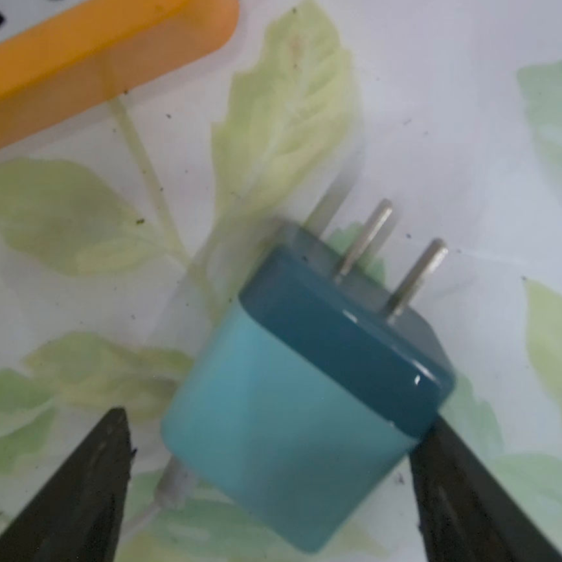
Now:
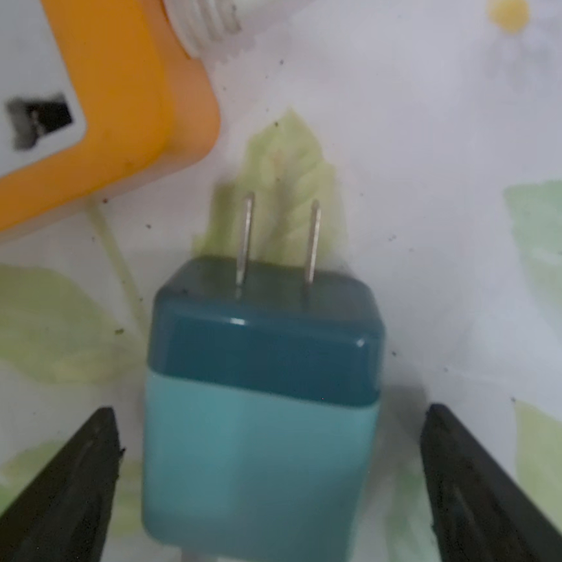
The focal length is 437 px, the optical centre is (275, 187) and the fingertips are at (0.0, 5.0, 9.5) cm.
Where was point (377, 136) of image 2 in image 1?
[392, 20]
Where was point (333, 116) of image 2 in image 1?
out of view
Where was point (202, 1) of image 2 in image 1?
out of view
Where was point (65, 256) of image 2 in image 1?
[86, 147]
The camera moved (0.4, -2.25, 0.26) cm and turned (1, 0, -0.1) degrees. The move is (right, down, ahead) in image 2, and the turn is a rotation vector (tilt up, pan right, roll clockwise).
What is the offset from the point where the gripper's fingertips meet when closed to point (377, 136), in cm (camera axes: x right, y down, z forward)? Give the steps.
In image 1: (392, 20)
Lens distortion: small
Without the rotation = (392, 20) rotated by (-1, 0, 0.1) degrees = (392, 29)
Shift in y = 29 - 136 = -107 px
Pixels from centre = 29 - 187 = -158 px
Depth = (focal length * move down - pixels from centre * move ahead) / shift = (437 * (-2.25) - (-158) * 0.26) / (-107) = (-983.25 - (-41.08)) / (-107) = -942.17 / (-107) = 8.8 cm
Right of the camera = (x - centre x) * depth / focal length = (377 - 275) * 8.8 / 437 = 2.1 cm
Down from the camera = (y - centre y) * depth / focal length = (136 - 187) * 8.8 / 437 = -1.0 cm
From the fingertips = (right, down, depth) - fingertips = (2.1, -1.0, 8.8) - (0.0, 5.0, 9.5) = (2.1, -6.0, -0.7) cm
Would the fingertips close on that exact spot? no
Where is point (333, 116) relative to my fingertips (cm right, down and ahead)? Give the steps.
In image 1: out of view, so can't triangulate
Depth: about 9.5 cm
Right of the camera = (x - centre x) * depth / focal length = (333 - 275) * 9.5 / 437 = 1.3 cm
Down from the camera = (y - centre y) * depth / focal length = (116 - 187) * 9.5 / 437 = -1.5 cm
From the fingertips = (right, down, depth) - fingertips = (1.3, -1.5, 9.5) - (0.0, 5.0, 9.5) = (1.3, -6.5, 0.0) cm
Would the fingertips close on that exact spot? no
